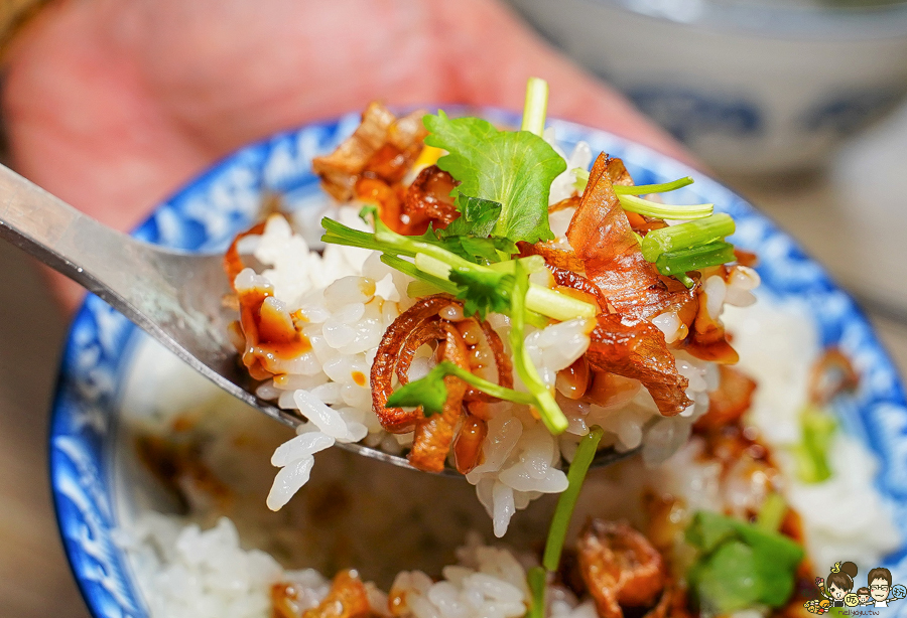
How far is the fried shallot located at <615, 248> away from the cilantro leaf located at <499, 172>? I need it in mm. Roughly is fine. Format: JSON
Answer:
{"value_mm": 18}
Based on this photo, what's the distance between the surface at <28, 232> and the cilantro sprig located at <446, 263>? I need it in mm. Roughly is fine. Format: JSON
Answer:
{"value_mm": 56}
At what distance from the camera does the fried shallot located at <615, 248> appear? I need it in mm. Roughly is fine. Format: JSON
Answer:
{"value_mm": 148}
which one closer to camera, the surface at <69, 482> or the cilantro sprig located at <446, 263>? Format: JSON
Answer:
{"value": "cilantro sprig located at <446, 263>"}
